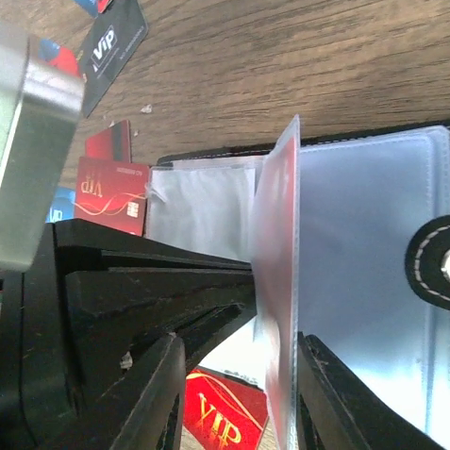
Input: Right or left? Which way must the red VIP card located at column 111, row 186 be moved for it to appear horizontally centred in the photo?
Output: right
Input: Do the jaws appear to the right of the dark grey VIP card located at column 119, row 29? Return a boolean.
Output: True
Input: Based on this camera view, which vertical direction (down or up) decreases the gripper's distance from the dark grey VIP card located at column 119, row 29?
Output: up
